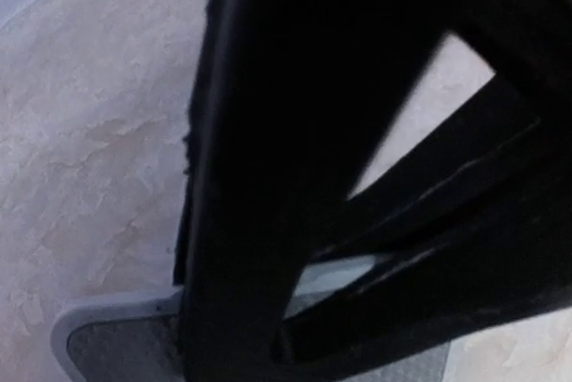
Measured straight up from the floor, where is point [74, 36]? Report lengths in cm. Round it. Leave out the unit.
0
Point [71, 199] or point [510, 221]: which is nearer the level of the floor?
point [71, 199]
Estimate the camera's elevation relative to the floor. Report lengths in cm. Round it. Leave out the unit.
20
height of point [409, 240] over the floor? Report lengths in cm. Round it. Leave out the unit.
14
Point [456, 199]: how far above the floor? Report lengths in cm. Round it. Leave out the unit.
15
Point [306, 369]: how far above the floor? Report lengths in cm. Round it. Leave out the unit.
14
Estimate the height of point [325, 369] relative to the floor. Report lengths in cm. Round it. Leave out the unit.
14
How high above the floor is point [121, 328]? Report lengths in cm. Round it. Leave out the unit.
14
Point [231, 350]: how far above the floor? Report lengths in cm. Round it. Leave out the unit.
14
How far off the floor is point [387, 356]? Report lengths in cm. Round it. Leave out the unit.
14
